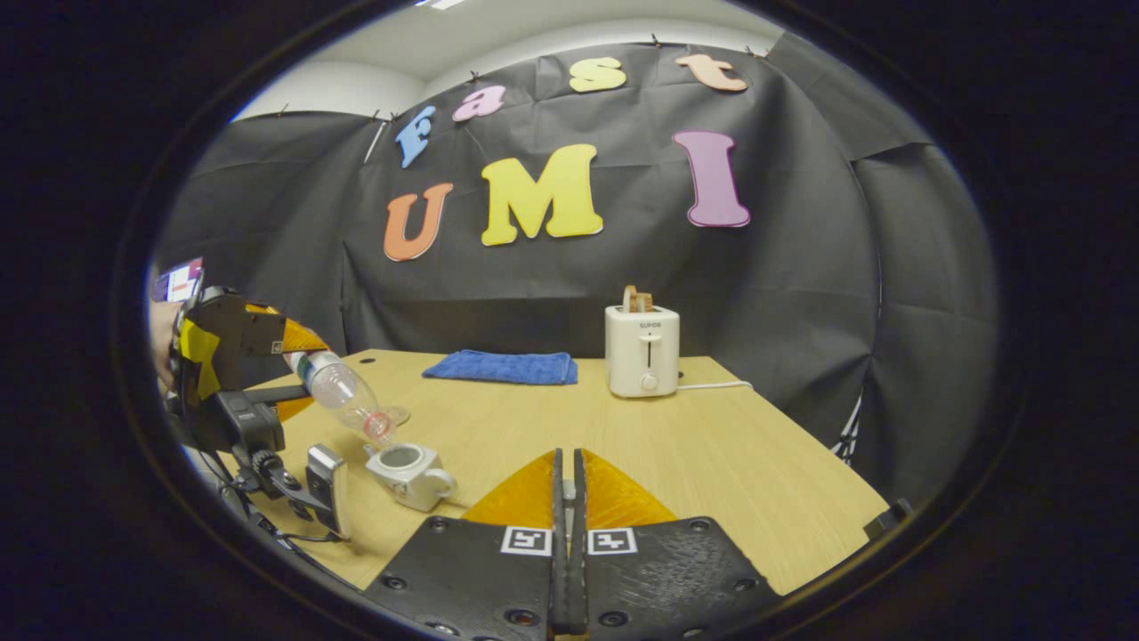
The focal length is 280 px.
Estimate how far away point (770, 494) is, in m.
0.174
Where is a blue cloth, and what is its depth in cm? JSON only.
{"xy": [476, 366], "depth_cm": 61.7}
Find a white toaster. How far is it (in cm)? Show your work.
Location: (642, 332)
Opposite edges: (605, 351), (678, 351)
Apparent span = 678 - 605 = 73 px
Physical span ≈ 12.7 cm
Distance = focal length · physical span / apparent span = 280 · 12.7 / 73 = 48.7 cm
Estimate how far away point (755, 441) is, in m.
0.279
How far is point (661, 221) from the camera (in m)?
0.594
